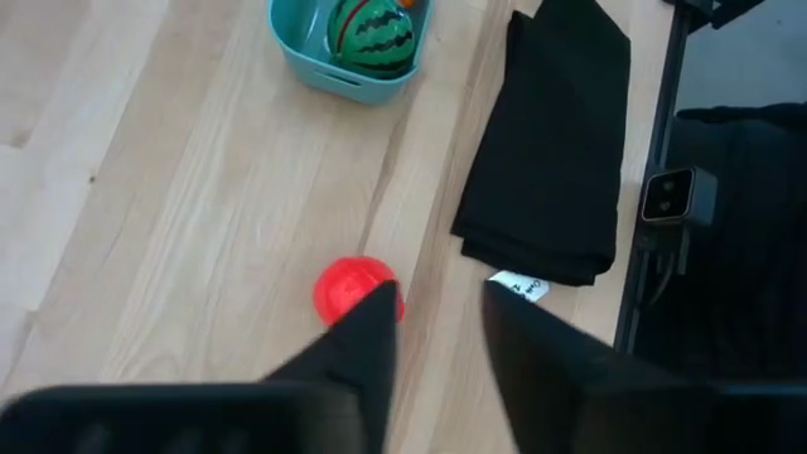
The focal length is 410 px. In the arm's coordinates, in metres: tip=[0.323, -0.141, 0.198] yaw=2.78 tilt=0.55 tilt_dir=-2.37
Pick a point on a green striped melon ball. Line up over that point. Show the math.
Green striped melon ball: pixel (372, 35)
Where the gripper would land: (353, 293)
Gap right in the picture ≈ 0.002 m
Gap up in the picture ≈ 0.172 m
Picture right, in the arm's axes = (cos(yaw), sin(yaw)) = (cos(2.78), sin(2.78)) = (-0.935, 0.354)
Picture up, in the arm's axes = (-sin(yaw), cos(yaw)) = (-0.354, -0.935)
Move = gap right * picture right + gap up * picture up = 0.002 * (-0.935, 0.354) + 0.172 * (-0.354, -0.935) = (-0.063, -0.160) m
New position = tip + move = (0.323, -0.141) + (-0.063, -0.160) = (0.260, -0.301) m
Distance to move = sqrt((-0.063)^2 + (-0.160)^2) = 0.172 m
Already lined up (within 0.02 m)? 0.172 >= 0.02, so no
